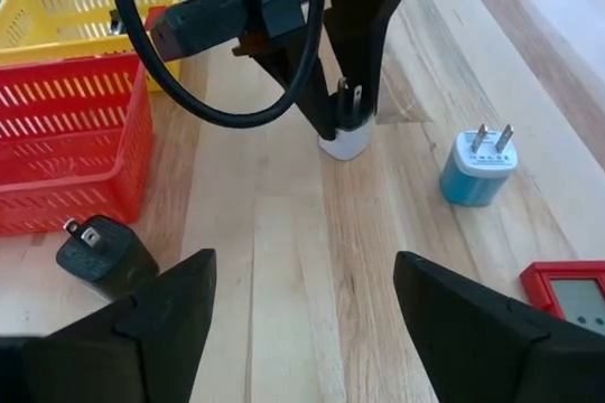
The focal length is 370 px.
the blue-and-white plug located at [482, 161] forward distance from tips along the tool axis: 9.5 cm
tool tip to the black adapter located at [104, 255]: 11.2 cm
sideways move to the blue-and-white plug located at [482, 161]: 10.1 cm to the right
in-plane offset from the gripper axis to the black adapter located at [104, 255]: 9.2 cm to the left and 2.8 cm down
